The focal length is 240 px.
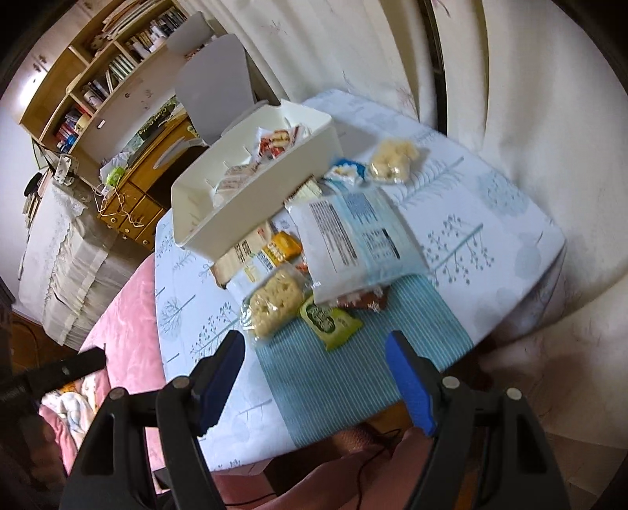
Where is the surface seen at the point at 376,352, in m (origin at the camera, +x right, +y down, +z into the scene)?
(0.066, 0.088, 0.243)

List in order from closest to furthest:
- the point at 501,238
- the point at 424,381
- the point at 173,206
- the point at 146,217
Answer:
the point at 424,381 → the point at 501,238 → the point at 173,206 → the point at 146,217

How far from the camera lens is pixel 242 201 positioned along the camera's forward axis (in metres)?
0.332

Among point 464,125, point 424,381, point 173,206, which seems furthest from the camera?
point 173,206

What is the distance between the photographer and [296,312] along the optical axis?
0.931ft

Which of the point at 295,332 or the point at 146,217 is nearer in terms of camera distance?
the point at 295,332

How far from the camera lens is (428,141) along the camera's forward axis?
330mm

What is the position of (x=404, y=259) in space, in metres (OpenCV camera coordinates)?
(0.096, -0.011, 0.245)

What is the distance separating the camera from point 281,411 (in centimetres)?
25.4

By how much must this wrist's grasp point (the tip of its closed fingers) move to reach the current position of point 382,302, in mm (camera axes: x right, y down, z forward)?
(70, -2, 113)

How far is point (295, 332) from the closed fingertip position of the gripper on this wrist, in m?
0.168

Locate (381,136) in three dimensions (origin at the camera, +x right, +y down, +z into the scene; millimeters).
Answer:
(120, -241, 375)

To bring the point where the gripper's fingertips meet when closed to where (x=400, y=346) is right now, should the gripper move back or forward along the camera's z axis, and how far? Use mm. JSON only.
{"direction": "back", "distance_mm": 30}

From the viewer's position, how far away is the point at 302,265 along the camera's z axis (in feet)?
0.994

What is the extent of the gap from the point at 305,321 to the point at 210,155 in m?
0.424

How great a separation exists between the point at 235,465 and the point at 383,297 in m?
0.306

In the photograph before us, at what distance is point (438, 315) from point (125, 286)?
3.633 ft

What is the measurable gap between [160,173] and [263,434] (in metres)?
1.378

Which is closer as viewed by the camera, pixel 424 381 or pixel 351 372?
pixel 424 381

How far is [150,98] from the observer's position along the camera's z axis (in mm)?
1031

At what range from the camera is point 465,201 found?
0.267 m

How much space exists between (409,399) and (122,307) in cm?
108.1

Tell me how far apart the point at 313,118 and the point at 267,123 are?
0.162 meters

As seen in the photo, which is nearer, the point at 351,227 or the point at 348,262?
the point at 348,262

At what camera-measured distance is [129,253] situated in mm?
1278

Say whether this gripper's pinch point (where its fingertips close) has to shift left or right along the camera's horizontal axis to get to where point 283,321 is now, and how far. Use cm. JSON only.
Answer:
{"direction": "left", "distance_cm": 3.8}

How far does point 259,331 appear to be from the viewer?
0.285 m
